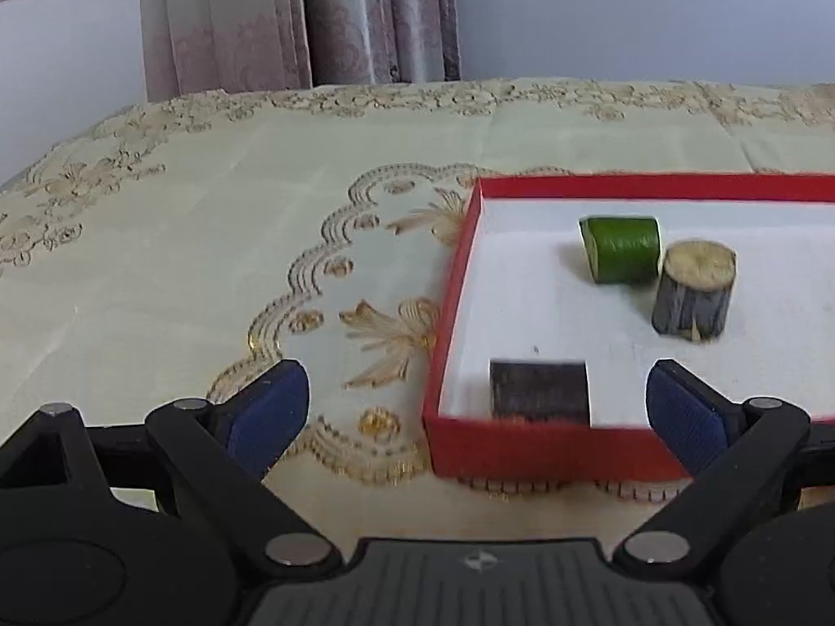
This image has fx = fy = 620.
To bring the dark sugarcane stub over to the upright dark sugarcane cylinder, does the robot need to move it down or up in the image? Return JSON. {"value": "up"}
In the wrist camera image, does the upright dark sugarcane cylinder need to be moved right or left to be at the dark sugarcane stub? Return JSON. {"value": "left"}
